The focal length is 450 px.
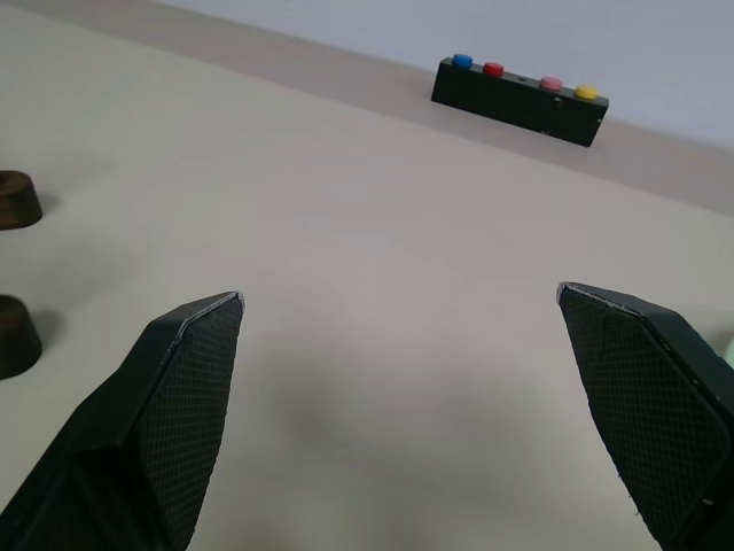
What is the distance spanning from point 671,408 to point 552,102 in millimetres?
469

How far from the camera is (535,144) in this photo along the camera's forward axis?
0.441 m

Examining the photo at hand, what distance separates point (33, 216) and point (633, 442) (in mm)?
257

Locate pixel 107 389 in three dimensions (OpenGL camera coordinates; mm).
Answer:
(-35, -16, -62)

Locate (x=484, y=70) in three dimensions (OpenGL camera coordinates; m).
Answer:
(0.130, 0.215, -0.474)

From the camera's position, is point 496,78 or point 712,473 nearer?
point 712,473

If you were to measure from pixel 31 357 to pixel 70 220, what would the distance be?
0.314 ft

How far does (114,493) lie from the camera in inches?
2.27

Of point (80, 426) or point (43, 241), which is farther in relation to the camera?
point (43, 241)

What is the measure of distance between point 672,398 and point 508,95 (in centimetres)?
47.1

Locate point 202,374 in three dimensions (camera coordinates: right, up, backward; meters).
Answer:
(-0.027, -0.017, -0.078)

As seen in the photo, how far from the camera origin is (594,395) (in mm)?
87

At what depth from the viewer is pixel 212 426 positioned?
0.270ft

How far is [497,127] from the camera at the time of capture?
1.527ft

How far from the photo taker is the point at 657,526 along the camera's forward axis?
68 millimetres

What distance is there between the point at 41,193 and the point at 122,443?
246 mm

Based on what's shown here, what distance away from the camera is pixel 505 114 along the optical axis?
1.591 ft

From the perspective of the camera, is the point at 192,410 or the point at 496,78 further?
the point at 496,78

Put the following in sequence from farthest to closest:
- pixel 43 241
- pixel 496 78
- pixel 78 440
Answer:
pixel 496 78
pixel 43 241
pixel 78 440

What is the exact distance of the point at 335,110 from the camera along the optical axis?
424mm

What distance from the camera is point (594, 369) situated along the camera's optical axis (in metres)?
0.087

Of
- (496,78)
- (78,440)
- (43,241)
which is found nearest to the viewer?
(78,440)
